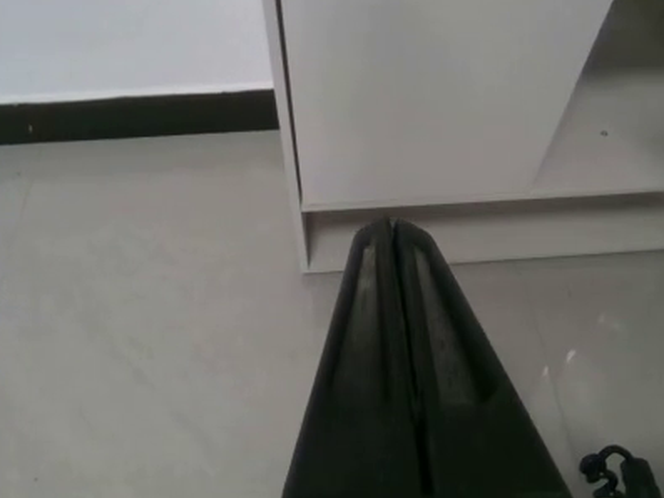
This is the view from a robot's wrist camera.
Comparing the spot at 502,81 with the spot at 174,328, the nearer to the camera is the spot at 502,81.
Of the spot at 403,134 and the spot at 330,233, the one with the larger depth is the spot at 330,233.
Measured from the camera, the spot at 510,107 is 41 cm away.
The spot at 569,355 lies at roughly 54 cm from the camera.
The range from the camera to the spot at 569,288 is 58 cm.
